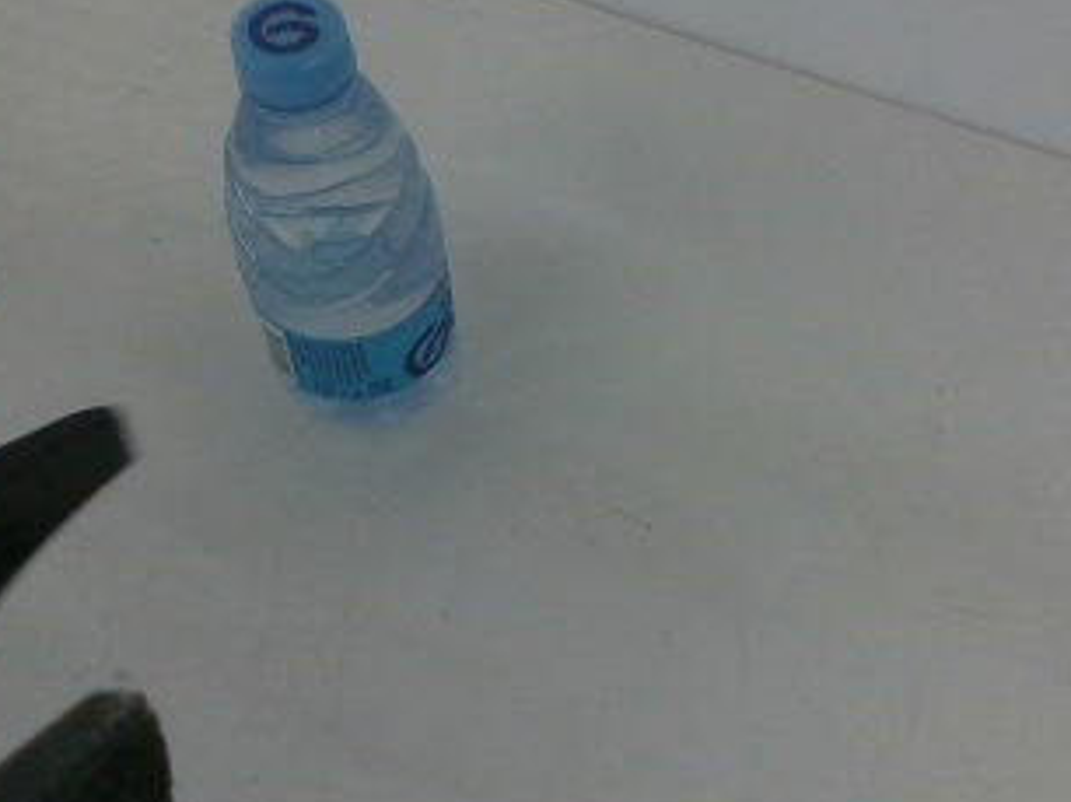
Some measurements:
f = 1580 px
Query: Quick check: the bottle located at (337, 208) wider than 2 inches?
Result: Yes.
